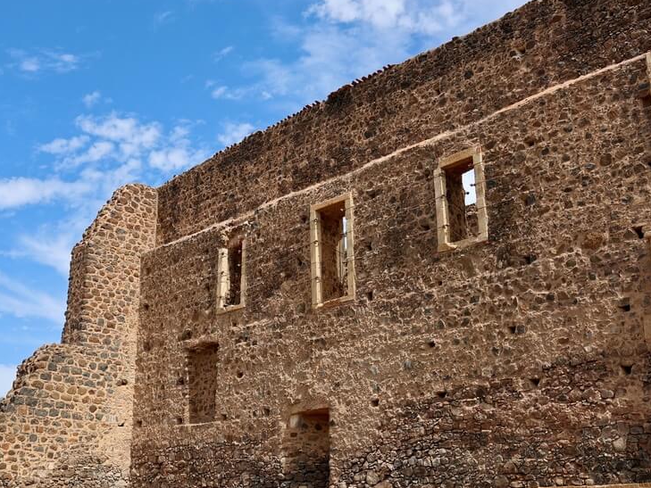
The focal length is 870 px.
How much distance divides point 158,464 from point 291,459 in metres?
4.07

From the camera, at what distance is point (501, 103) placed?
523 inches

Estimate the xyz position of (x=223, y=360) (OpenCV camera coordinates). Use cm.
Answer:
(-193, 223, 1668)

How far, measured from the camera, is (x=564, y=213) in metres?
11.9

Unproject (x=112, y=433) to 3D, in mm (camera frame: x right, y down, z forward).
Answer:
(-4451, 3971, 18401)

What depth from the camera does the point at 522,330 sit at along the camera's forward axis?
12.0 m

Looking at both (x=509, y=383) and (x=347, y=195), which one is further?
(x=347, y=195)

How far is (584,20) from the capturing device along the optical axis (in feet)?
41.1

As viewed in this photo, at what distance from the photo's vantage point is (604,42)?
12222 mm

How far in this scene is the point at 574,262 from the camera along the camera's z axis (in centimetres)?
1162

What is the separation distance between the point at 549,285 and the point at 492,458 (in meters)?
2.50

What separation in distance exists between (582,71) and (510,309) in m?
3.55

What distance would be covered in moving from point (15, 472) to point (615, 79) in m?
13.1

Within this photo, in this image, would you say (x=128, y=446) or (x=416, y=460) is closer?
(x=416, y=460)

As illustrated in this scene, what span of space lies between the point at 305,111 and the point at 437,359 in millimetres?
5877

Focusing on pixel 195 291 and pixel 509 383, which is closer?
pixel 509 383

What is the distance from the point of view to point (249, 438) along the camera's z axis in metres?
15.8

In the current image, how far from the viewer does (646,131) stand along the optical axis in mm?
11267

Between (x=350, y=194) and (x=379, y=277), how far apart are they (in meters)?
1.73

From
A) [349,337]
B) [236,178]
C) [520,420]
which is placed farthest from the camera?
[236,178]

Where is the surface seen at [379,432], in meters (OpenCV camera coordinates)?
(0.85, 2.91, 13.47)

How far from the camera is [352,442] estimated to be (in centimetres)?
1384

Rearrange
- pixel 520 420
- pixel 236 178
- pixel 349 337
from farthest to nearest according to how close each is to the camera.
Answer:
pixel 236 178 > pixel 349 337 > pixel 520 420
